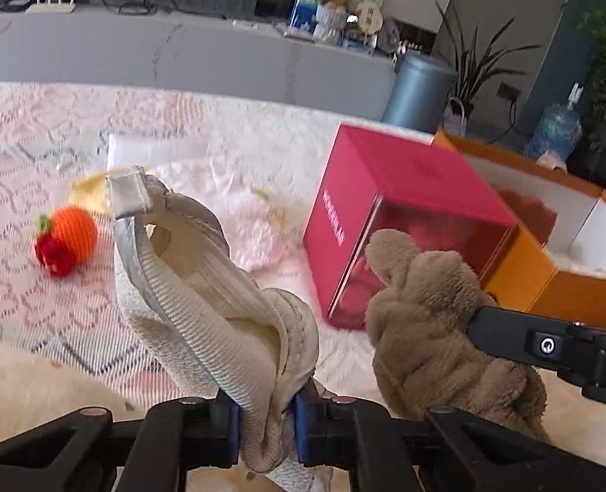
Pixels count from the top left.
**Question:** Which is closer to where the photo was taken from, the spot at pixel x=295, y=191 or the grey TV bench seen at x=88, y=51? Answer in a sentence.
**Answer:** The spot at pixel x=295, y=191 is the nearer one.

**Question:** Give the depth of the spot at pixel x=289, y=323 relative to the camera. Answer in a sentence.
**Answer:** The spot at pixel x=289, y=323 sits about 0.13 m away.

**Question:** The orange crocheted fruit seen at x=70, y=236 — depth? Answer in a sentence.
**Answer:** I'd say 0.30 m.

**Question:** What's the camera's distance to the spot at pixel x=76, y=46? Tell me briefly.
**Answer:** Somewhere near 1.48 m.

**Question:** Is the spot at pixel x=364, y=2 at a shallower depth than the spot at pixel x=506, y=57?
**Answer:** Yes.

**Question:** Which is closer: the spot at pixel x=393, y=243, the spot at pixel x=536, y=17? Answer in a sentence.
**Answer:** That would be the spot at pixel x=393, y=243.

